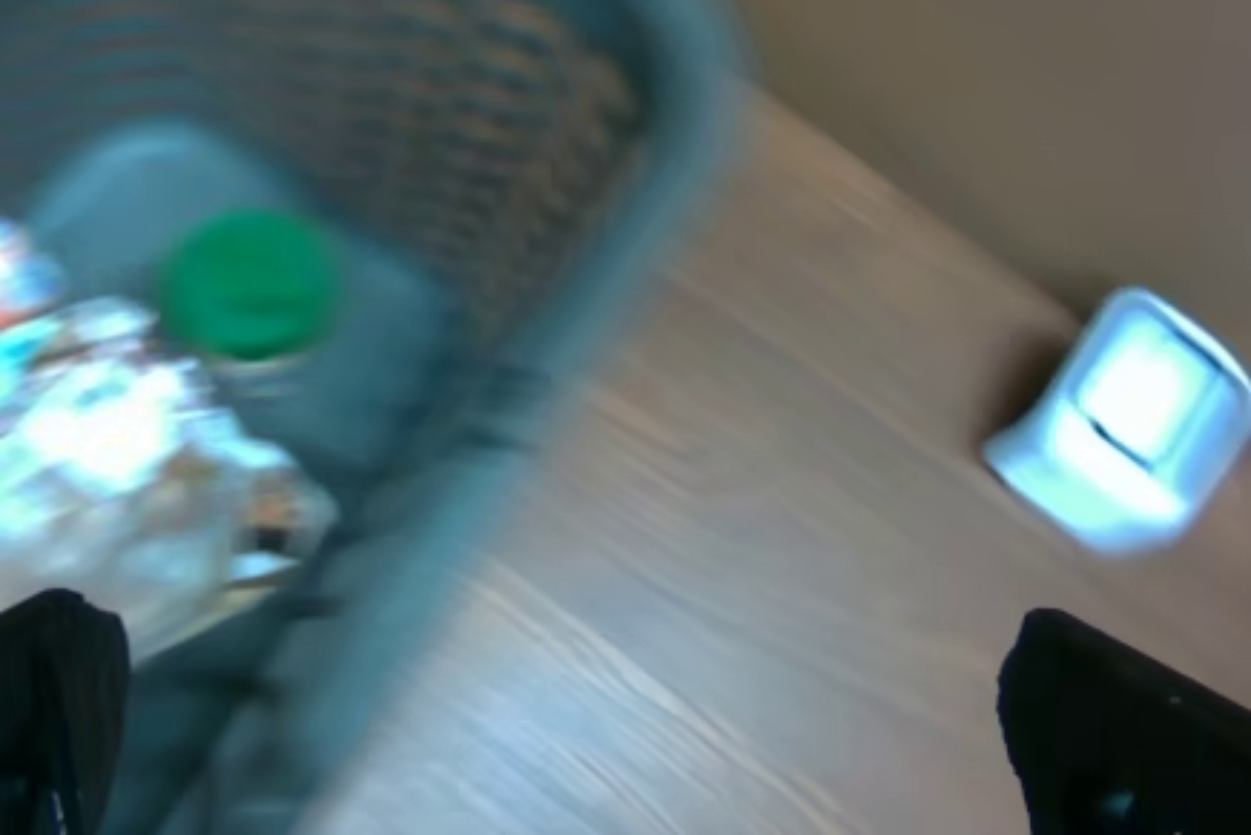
Should a rope on the green-lidded jar be pulled leftwards to centre it in the frame?
=> no
If the robot was trying to centre the basket at 107,21, did its aim overshoot to the right?
=> yes
If you had to point to where the green-lidded jar is, would you point right or left of centre?
=> left
